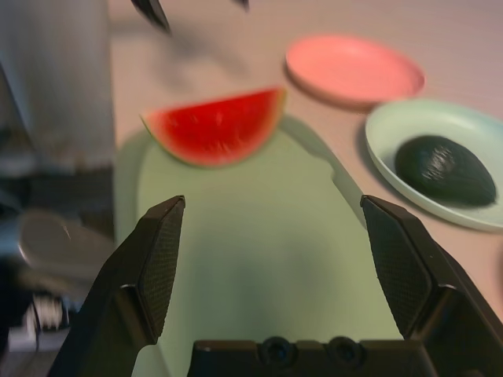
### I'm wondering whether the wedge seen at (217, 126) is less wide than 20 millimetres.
No.

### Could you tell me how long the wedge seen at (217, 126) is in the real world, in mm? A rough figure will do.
113

